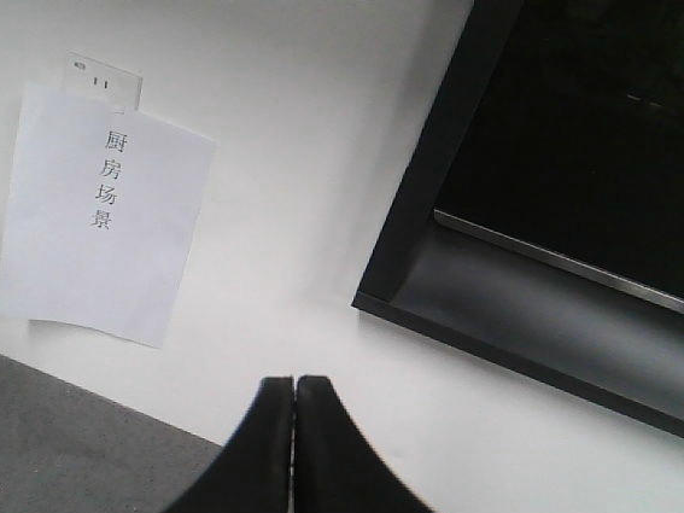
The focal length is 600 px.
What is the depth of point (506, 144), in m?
0.566
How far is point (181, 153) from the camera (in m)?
0.668
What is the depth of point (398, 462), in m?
0.748
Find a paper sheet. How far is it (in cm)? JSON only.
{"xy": [109, 180], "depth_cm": 68.4}
